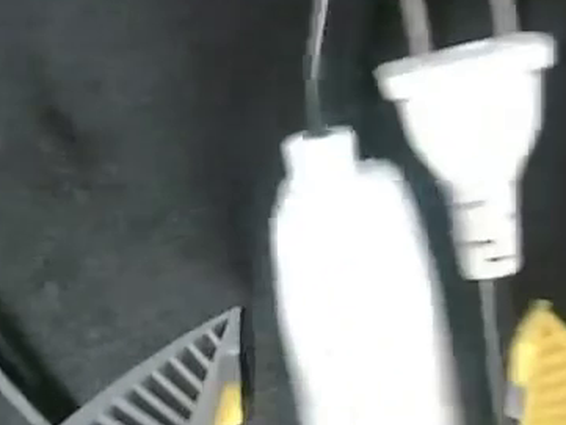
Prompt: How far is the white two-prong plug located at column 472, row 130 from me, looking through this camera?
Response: 4.3 in

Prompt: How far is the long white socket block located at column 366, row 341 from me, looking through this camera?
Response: 4.1 in

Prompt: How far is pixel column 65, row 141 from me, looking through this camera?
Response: 4.9 in

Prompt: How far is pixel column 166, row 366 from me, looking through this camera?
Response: 4.3 in

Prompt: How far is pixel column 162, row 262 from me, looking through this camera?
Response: 5.1 in

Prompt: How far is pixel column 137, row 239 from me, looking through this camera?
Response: 5.1 in

